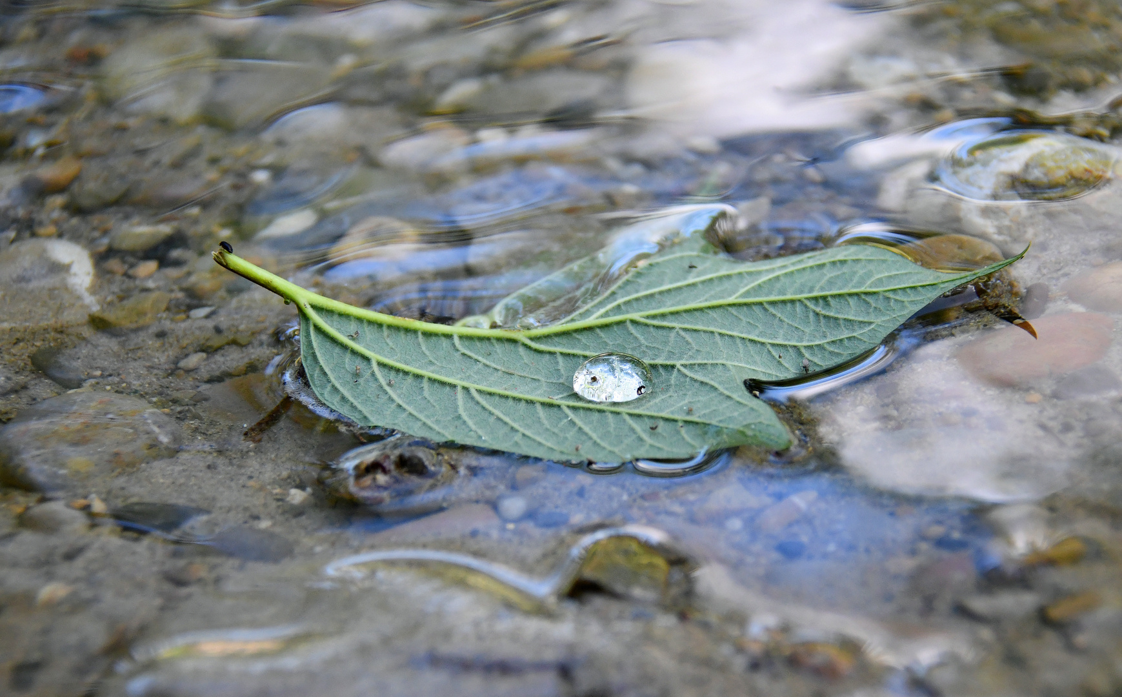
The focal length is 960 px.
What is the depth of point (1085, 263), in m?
0.142
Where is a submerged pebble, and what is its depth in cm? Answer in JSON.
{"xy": [1026, 166], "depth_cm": 16.2}
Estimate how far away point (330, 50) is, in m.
0.211
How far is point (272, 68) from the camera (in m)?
0.207
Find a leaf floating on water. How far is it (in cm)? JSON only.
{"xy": [635, 319], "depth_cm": 13.4}
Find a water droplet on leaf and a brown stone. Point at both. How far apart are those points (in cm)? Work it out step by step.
Water droplet on leaf: at (611, 378), depth: about 12.6 cm
Brown stone: at (1039, 352), depth: about 12.6 cm
Gap in the image plane: about 5.6 cm
Depth gap = 12.6 - 12.6 = 0.0 cm
Total distance = sqrt(gap in the image plane^2 + depth gap^2) = sqrt(5.6^2 + 0.0^2) = 5.6 cm
